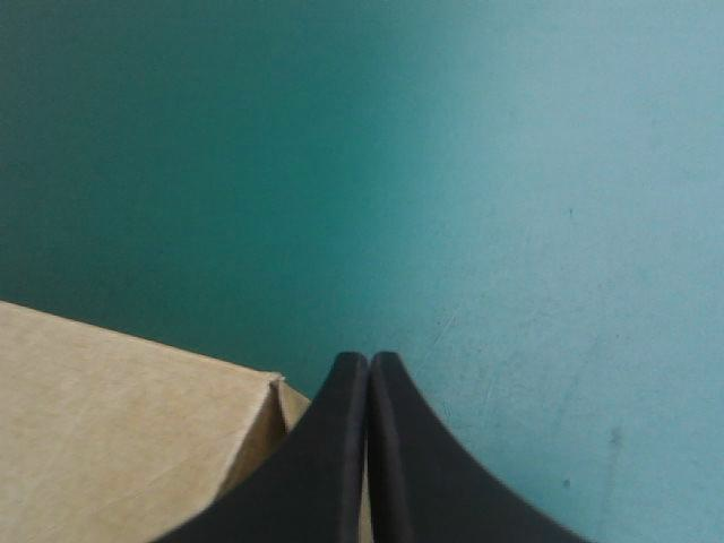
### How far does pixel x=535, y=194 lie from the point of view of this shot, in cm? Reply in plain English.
In this image, the depth of pixel x=535, y=194 is roughly 39 cm.

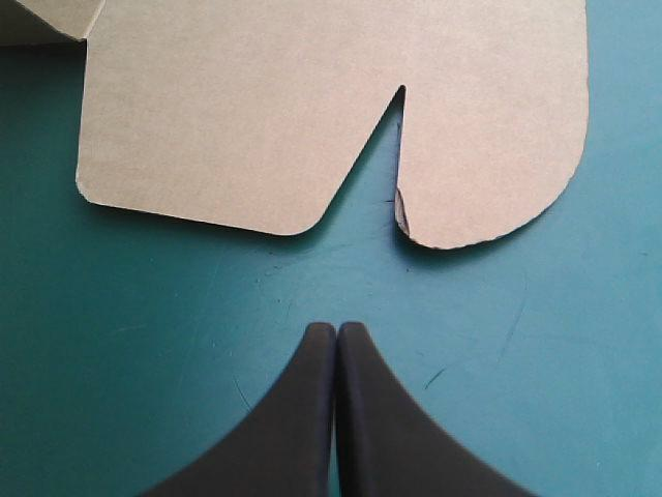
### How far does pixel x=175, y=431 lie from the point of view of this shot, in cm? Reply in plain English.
In this image, the depth of pixel x=175, y=431 is roughly 22 cm.

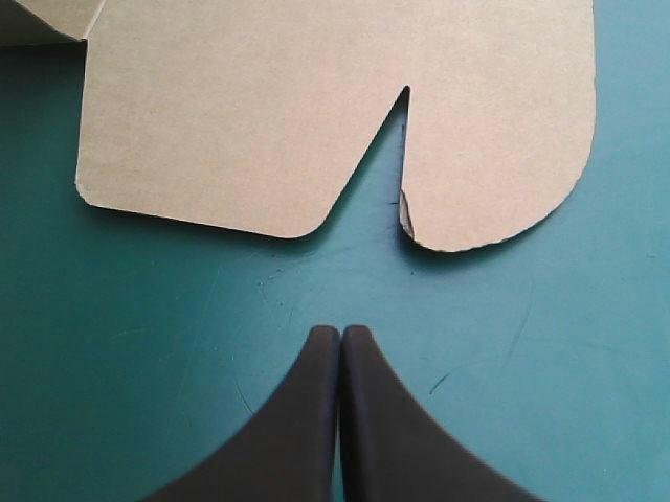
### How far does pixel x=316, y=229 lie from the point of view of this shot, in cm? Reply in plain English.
In this image, the depth of pixel x=316, y=229 is roughly 25 cm.

